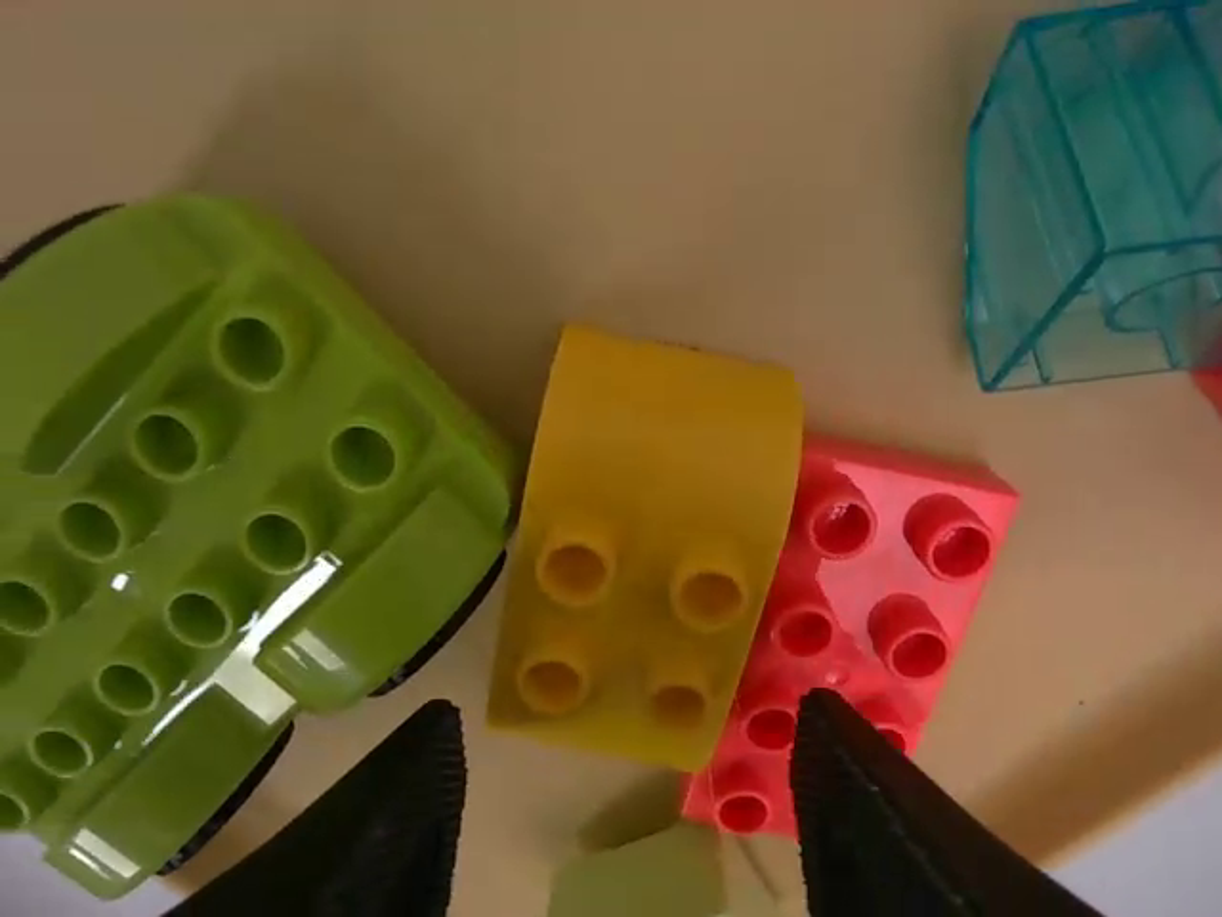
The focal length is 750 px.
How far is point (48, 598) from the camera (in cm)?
9.0
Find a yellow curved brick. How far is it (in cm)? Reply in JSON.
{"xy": [650, 526], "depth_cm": 9.3}
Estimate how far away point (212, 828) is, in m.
0.11
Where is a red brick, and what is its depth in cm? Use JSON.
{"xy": [869, 595], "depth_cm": 10.4}
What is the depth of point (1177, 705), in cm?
12.0
